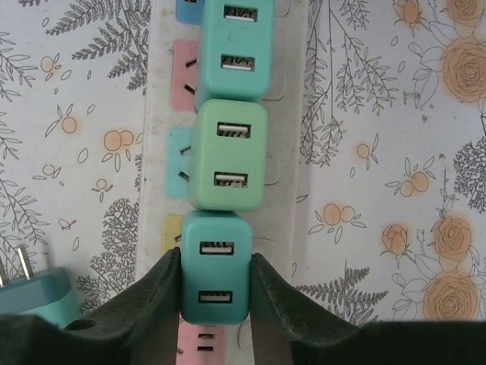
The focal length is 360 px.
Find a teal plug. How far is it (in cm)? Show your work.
Location: (233, 62)
Endpoints: (199, 50), (271, 53)
Apparent size = √((271 - 199)² + (53 - 50)²) = 72 px
Physical size ≈ 2.6 cm
Depth = focal length × physical size / apparent size = 360 × 2.6 / 72 = 13.0 cm
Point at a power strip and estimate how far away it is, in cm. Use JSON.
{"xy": [272, 220], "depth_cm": 18.1}
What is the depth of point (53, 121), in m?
0.194
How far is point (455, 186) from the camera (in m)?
0.227
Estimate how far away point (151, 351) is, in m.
0.070
